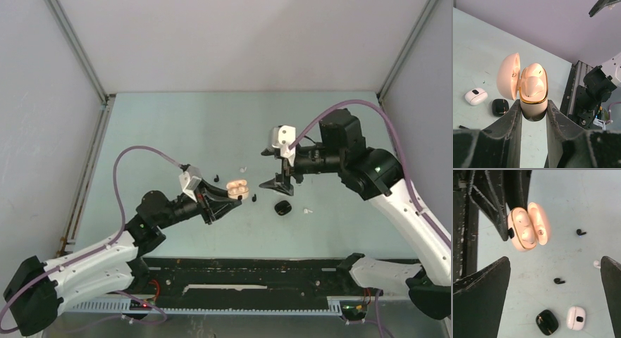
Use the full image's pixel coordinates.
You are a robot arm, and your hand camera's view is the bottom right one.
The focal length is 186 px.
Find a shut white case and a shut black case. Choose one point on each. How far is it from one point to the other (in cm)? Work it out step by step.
Shut white case: pixel (576, 318), depth ~ 44.1 cm
Shut black case: pixel (546, 322), depth ~ 42.3 cm
Gap across the image ~ 6.9 cm
Depth gap = 44.1 - 42.3 = 1.8 cm
Total distance = sqrt(gap across the image**2 + depth gap**2) = sqrt(6.9**2 + 1.8**2) = 7.1 cm
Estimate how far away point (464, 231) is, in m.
0.461
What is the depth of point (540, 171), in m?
0.560
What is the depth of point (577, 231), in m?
0.524
